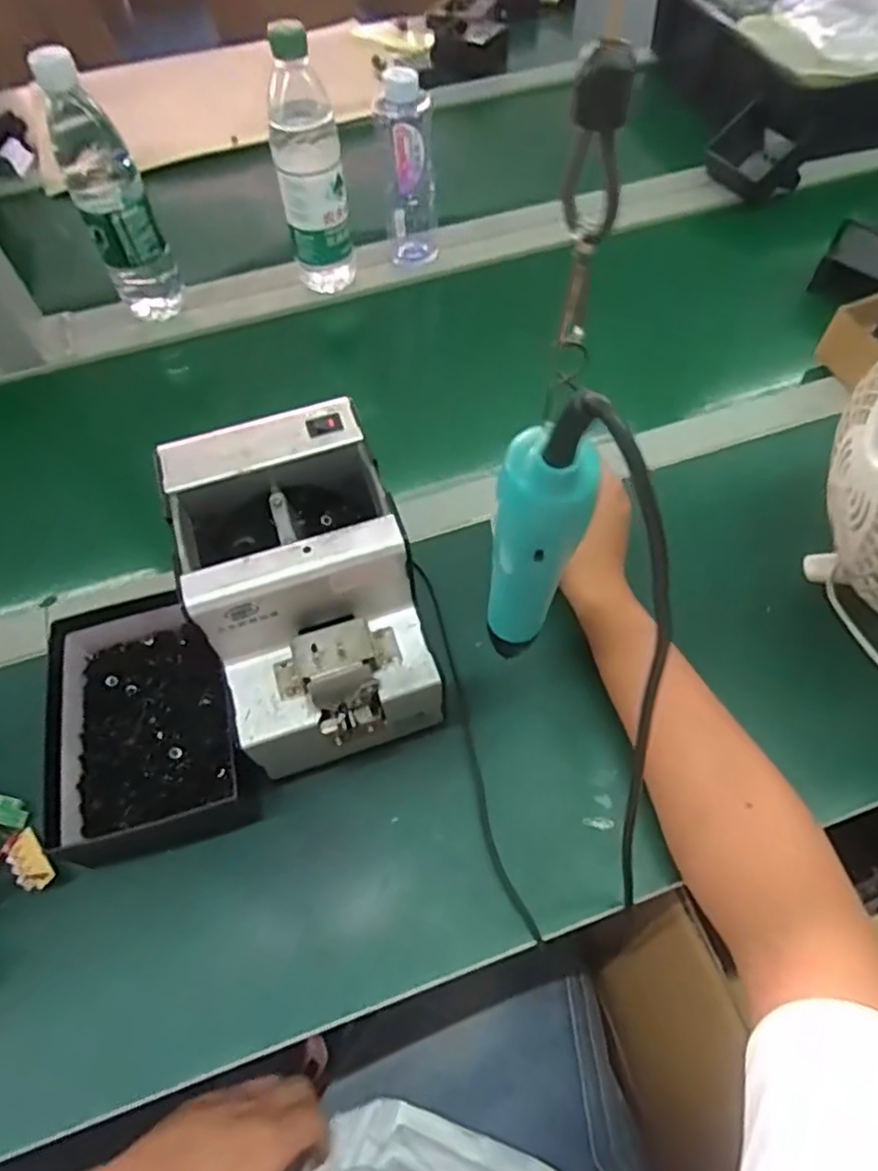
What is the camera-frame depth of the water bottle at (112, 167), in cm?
62.6
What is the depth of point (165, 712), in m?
0.419
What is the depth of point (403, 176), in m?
0.650
